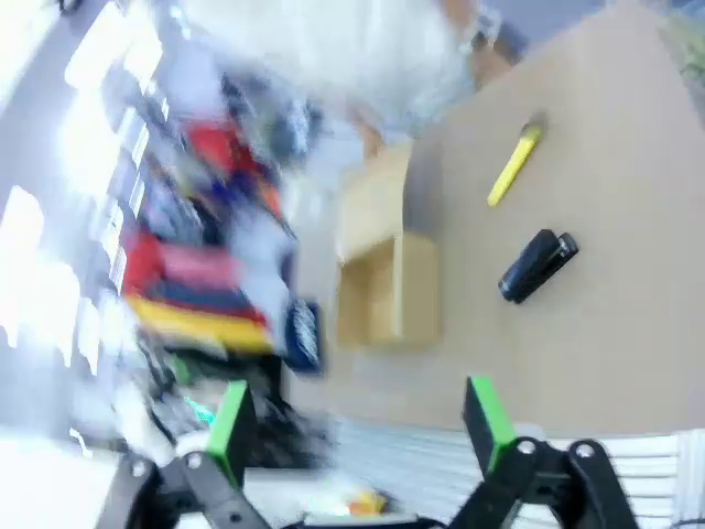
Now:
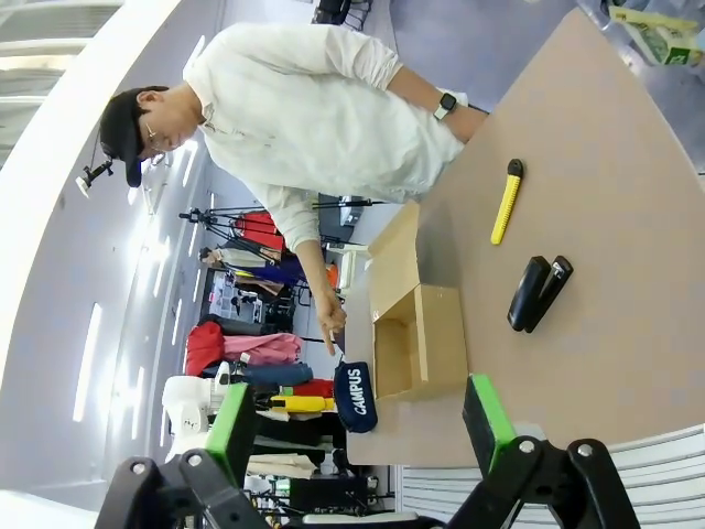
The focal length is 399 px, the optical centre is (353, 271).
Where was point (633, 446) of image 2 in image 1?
[599, 436]
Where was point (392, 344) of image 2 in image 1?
[355, 289]
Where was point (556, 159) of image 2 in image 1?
[579, 135]
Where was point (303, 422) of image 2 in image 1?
[238, 353]
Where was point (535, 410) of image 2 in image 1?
[513, 385]
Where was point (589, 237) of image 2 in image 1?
[603, 223]
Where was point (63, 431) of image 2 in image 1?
out of view
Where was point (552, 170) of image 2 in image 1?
[572, 145]
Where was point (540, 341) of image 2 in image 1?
[529, 315]
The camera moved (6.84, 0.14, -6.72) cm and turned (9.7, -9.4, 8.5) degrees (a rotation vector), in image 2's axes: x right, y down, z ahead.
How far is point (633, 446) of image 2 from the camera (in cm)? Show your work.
Match in image 1: (599, 436)
Lens distortion: too large to triangulate
Estimated depth ≈ 43.7 cm
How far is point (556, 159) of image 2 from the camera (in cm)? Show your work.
Match in image 1: (579, 135)
Lens distortion: too large to triangulate
Estimated depth ≈ 51.4 cm
